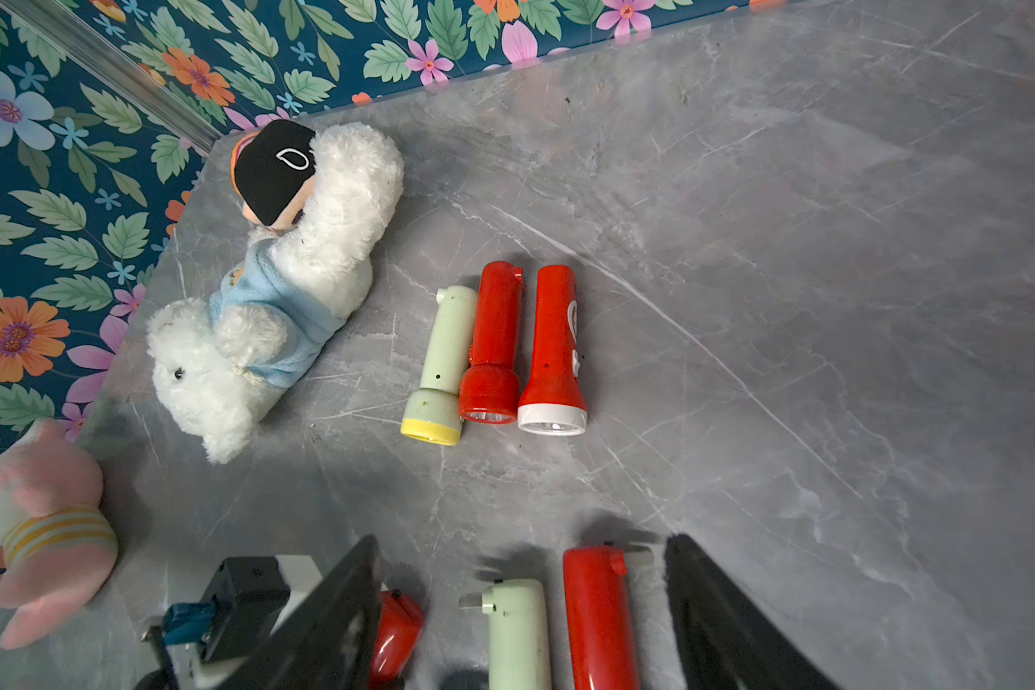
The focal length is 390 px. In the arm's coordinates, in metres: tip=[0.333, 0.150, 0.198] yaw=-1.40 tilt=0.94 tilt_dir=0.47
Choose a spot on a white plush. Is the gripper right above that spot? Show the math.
White plush: at (217, 401)
Where the gripper would land: (620, 536)
Offset right in the picture ≈ -0.315 m
Offset up in the picture ≈ 0.092 m
Picture right, in the arm's axes = (cos(yaw), sin(yaw)) = (cos(-1.40), sin(-1.40)) = (0.170, -0.985)
Picture up, in the arm's axes = (-sin(yaw), cos(yaw)) = (0.985, 0.170)
Move = offset right × picture right + offset up × picture up = -0.315 × (0.170, -0.985) + 0.092 × (0.985, 0.170) = (0.037, 0.326) m
Goal = tip + move = (0.333, 0.150) + (0.037, 0.326) = (0.370, 0.476) m
Distance to move = √(0.037² + 0.326²) = 0.328 m
Lined up (within 0.02 m)? 0.328 ≥ 0.02, so no
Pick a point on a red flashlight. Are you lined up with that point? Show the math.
Red flashlight: at (490, 384)
Where the gripper would land: (620, 536)
Offset right in the picture ≈ -0.077 m
Offset up in the picture ≈ 0.093 m
Picture right, in the arm's axes = (cos(yaw), sin(yaw)) = (cos(-1.40), sin(-1.40)) = (0.170, -0.985)
Picture up, in the arm's axes = (-sin(yaw), cos(yaw)) = (0.985, 0.170)
Move = offset right × picture right + offset up × picture up = -0.077 × (0.170, -0.985) + 0.093 × (0.985, 0.170) = (0.079, 0.092) m
Goal = tip + move = (0.333, 0.150) + (0.079, 0.092) = (0.412, 0.242) m
Distance to move = √(0.079² + 0.092²) = 0.121 m
Lined up (within 0.02 m)? 0.121 ≥ 0.02, so no
